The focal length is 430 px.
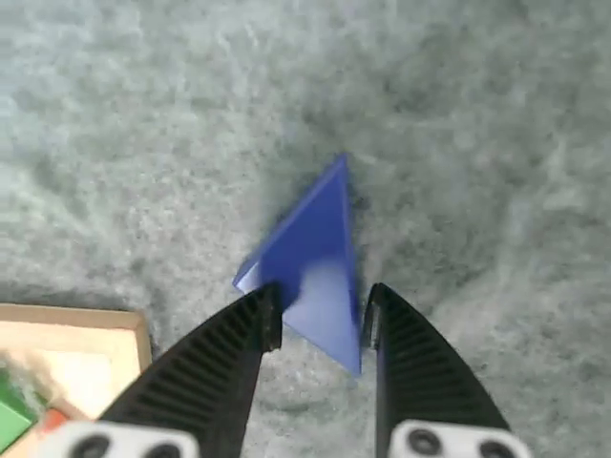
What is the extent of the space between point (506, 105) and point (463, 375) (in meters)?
0.065

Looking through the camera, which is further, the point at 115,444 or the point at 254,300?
the point at 254,300

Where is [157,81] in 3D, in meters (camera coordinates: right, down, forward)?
(-0.039, -0.037, 0.108)

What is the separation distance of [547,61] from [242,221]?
0.087 metres

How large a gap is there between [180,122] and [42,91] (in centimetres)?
3.6

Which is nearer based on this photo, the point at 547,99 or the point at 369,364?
the point at 547,99

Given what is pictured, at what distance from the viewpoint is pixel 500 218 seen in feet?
0.385

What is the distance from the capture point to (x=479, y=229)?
0.119 meters

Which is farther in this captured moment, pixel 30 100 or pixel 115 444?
pixel 30 100

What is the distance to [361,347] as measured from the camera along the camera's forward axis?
0.129 m

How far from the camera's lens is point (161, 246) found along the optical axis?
12.5 centimetres

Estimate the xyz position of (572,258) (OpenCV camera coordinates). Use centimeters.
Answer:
(7.2, 0.8, 12.1)

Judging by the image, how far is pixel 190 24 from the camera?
10.3cm

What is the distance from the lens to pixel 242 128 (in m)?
0.111

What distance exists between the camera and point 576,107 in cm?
10.6

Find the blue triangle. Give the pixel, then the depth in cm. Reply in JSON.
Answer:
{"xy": [320, 252], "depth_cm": 11.3}

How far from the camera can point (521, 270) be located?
12.3 centimetres

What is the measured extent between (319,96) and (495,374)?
0.101 metres
